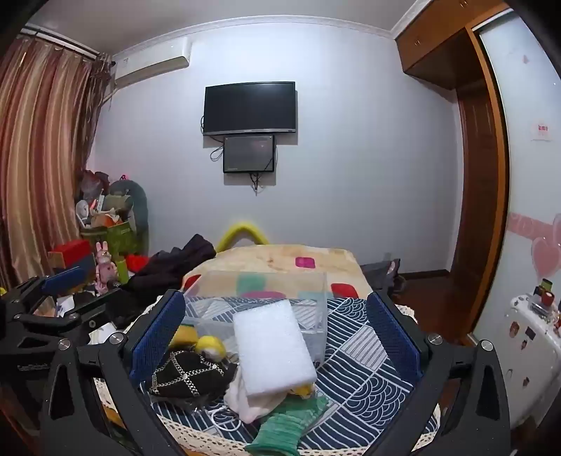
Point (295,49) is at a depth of 53.7 inches.
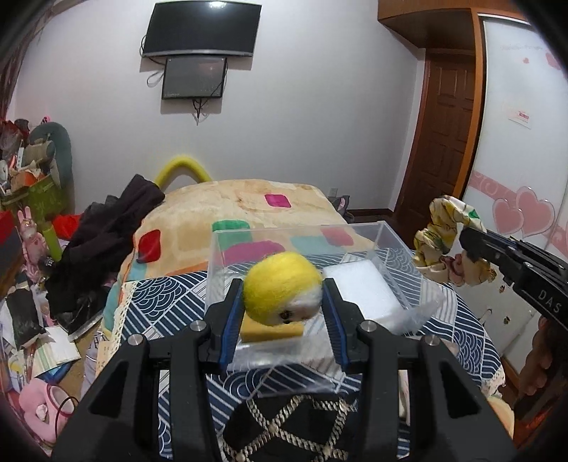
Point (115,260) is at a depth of 20.2 inches.
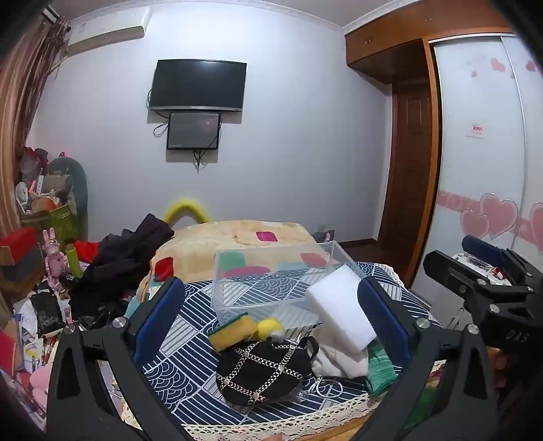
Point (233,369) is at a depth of 8.3 inches.
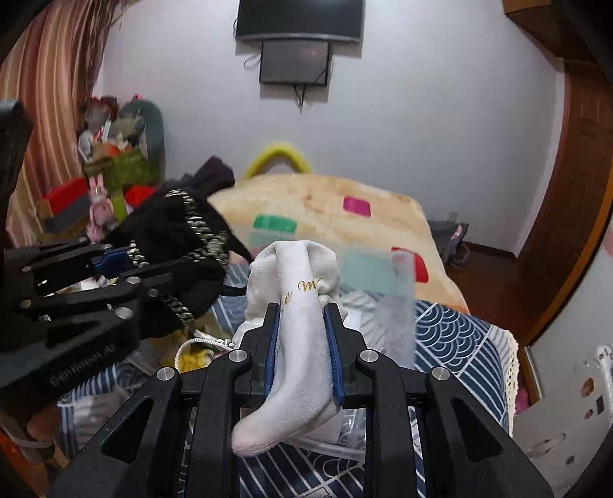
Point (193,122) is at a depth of 52.3 inches.
